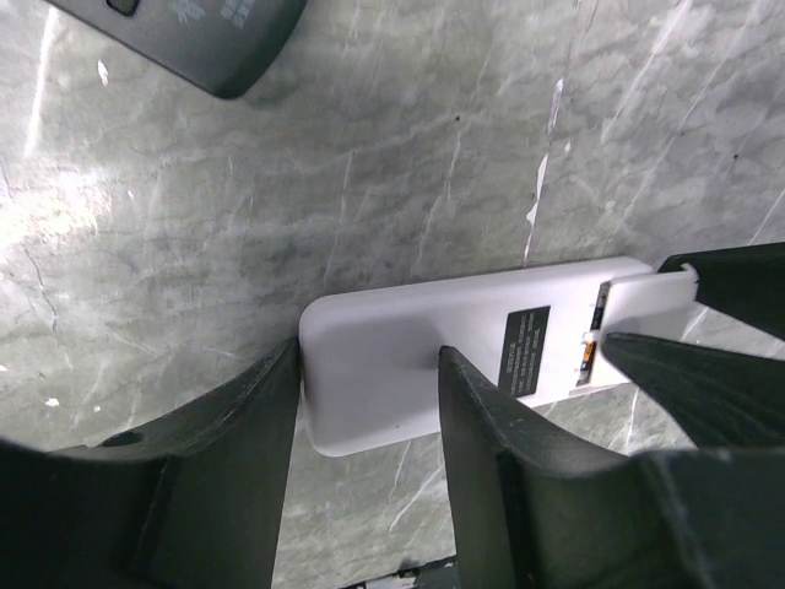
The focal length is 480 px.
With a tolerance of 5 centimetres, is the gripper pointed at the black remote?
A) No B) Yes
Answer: A
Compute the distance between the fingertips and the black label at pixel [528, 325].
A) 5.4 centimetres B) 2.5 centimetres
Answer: A
